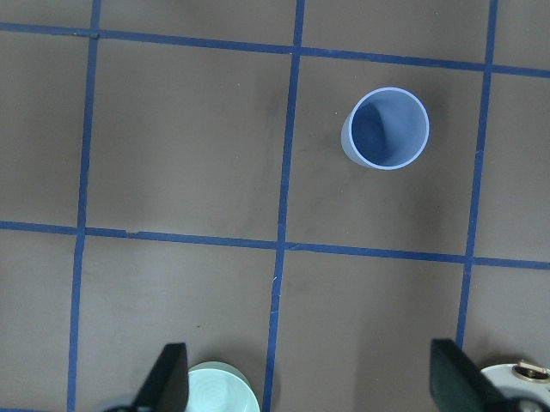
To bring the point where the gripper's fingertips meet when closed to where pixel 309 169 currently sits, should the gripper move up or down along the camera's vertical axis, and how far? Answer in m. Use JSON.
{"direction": "up", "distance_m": 0.103}

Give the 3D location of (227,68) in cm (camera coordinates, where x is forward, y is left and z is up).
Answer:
(48.5, 6.0, 16.7)

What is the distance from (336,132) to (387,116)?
64 mm

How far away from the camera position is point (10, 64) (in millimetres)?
479

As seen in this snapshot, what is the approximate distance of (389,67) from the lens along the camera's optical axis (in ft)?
1.606

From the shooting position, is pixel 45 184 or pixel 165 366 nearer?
pixel 165 366

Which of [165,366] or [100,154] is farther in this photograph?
[100,154]

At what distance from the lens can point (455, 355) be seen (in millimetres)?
129

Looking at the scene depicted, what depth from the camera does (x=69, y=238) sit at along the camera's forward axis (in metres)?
0.494

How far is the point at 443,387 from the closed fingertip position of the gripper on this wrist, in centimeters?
5.1

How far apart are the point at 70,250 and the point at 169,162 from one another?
0.543 ft

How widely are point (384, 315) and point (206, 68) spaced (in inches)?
14.94

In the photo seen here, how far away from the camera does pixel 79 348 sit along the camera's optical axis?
0.504 metres

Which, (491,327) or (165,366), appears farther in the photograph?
(491,327)

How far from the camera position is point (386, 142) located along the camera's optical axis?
48.6 centimetres

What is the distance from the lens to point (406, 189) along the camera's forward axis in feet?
1.640

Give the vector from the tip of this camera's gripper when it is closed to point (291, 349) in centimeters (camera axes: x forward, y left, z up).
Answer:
(34.9, -0.7, -12.6)

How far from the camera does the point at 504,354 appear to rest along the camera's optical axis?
20.31 inches

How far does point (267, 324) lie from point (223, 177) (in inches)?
7.66

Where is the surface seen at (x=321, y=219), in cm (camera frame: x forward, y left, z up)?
(50.0, -5.6, -1.7)

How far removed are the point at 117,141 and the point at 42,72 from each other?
0.121 metres

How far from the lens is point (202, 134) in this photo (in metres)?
0.489

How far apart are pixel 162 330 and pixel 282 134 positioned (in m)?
0.288

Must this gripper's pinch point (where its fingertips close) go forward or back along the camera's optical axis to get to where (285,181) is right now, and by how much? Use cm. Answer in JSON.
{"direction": "forward", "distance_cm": 33.6}

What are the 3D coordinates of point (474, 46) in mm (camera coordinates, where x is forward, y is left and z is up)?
(490, -243, 196)
